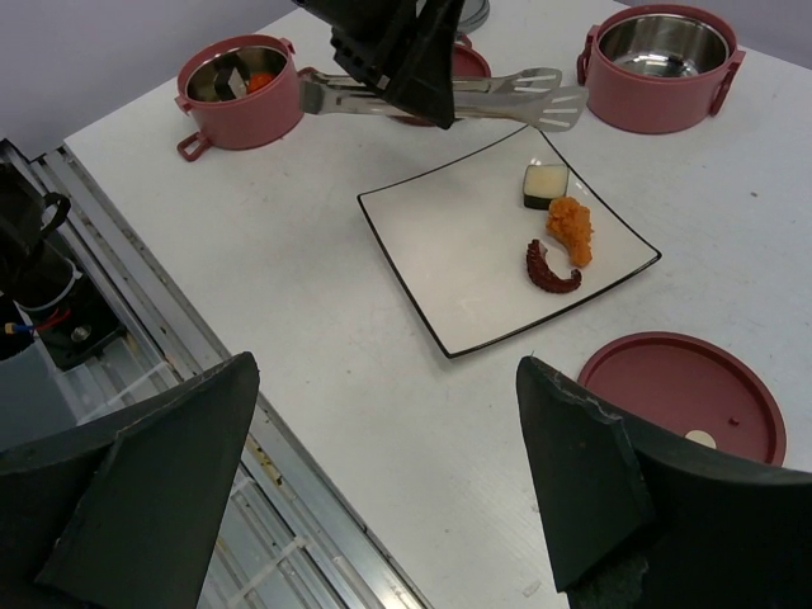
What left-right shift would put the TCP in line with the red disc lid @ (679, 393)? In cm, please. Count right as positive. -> +22.1
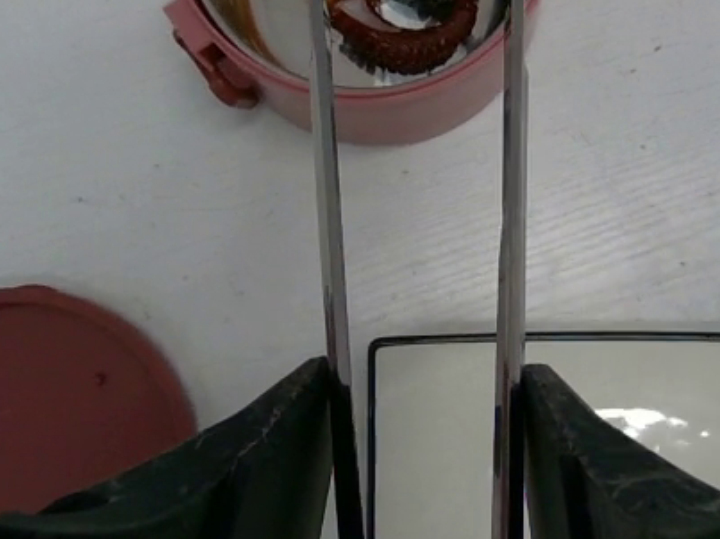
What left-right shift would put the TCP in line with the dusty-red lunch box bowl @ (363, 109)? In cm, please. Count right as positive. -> -2.9
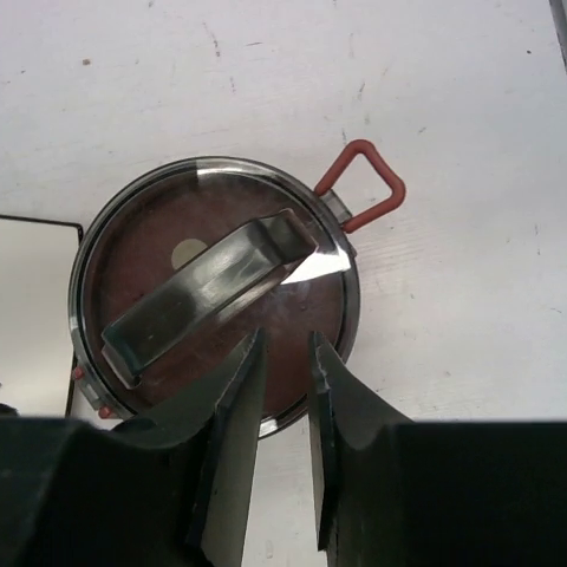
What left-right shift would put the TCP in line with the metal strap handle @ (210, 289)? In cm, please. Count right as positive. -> -3.3
